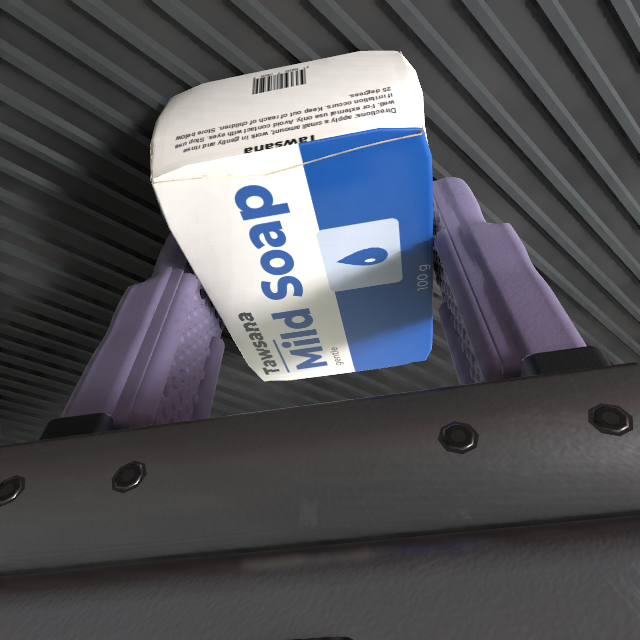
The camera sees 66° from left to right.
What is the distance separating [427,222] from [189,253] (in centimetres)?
5.7

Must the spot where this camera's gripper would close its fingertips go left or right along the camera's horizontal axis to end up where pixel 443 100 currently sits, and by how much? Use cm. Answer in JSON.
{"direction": "right", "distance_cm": 3.2}

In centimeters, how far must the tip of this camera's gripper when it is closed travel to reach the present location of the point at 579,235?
9.2

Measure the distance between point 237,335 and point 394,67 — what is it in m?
0.083

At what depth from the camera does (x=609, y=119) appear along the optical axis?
0.136 metres

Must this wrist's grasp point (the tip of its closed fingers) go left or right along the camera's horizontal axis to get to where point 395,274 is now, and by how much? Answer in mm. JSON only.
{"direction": "right", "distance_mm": 19}

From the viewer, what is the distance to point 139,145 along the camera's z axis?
135 millimetres

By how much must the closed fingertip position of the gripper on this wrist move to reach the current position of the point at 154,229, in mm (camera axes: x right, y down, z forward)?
(-53, -6, 8)

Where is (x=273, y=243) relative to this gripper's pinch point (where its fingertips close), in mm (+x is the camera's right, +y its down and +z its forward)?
(-11, 5, -34)

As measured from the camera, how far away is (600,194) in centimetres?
15.7

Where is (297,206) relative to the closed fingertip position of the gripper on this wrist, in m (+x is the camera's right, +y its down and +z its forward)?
(-0.005, -0.001, -0.043)

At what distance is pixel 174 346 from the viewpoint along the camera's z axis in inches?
4.22

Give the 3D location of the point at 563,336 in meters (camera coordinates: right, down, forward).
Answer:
(0.041, 0.003, 0.083)

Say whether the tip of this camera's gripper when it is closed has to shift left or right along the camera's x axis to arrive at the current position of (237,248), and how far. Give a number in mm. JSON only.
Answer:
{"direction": "left", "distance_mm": 20}

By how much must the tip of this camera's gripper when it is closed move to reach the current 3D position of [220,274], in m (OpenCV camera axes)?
(-0.025, 0.012, -0.026)

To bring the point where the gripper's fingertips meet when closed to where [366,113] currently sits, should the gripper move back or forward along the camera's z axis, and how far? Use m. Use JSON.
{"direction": "back", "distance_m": 0.053}

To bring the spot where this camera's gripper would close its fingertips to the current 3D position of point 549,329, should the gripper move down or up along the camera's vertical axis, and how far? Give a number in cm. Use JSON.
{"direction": "down", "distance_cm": 2.5}

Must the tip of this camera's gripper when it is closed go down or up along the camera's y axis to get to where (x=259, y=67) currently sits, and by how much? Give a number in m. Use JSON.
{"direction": "up", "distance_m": 0.037}

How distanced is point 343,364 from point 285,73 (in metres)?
0.089

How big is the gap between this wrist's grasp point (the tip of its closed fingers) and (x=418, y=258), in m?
0.038
